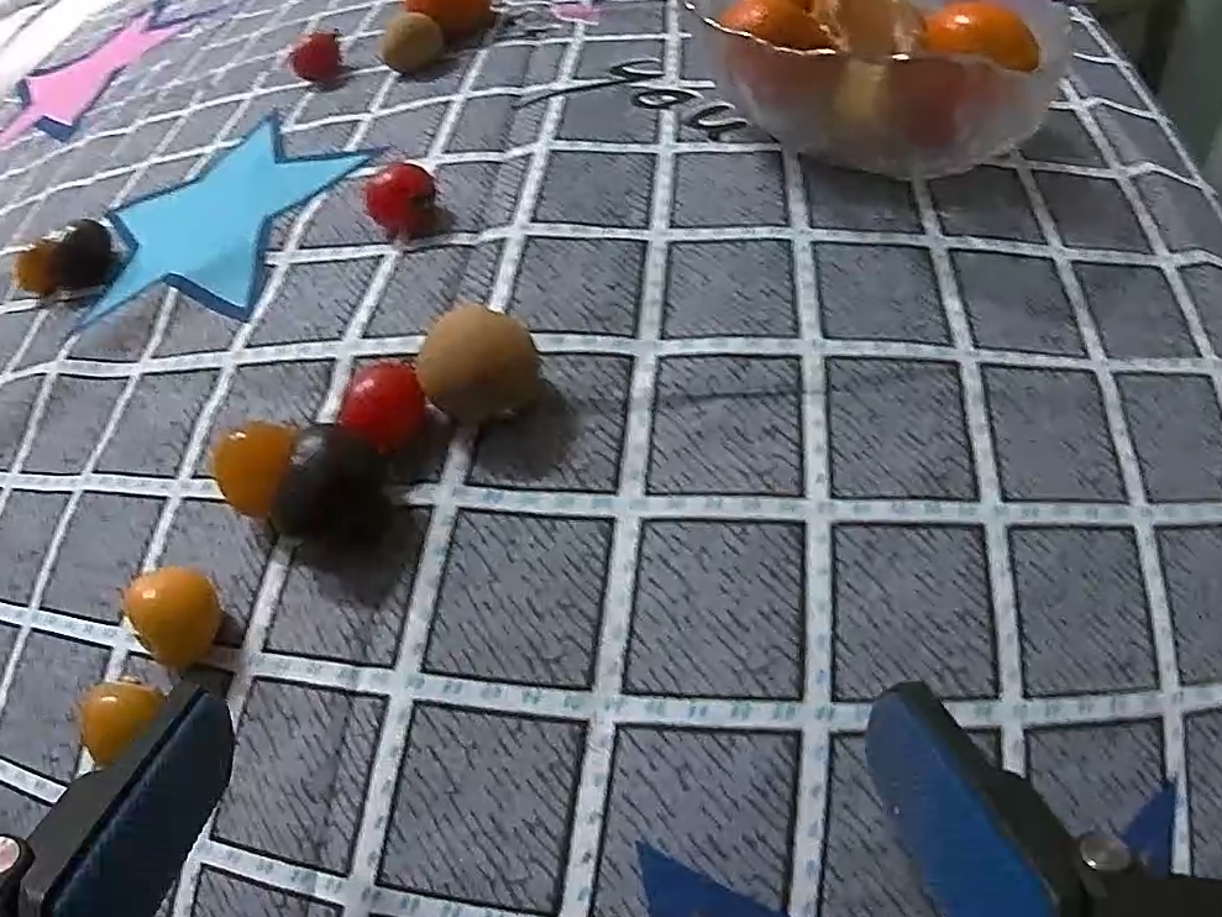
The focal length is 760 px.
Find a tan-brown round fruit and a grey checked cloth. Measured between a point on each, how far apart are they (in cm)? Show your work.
Tan-brown round fruit: pixel (480, 360), depth ≈ 16.1 cm
Grey checked cloth: pixel (995, 438), depth ≈ 14.9 cm
Difference in the image plane ≈ 11.6 cm
Depth difference = 16.1 − 14.9 = 1.2 cm
Distance = √(difference in the image plane² + depth difference²) = √(11.6² + 1.2²) = 11.7 cm
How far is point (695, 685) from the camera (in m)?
0.135
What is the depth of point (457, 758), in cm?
13.5
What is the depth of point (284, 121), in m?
0.283
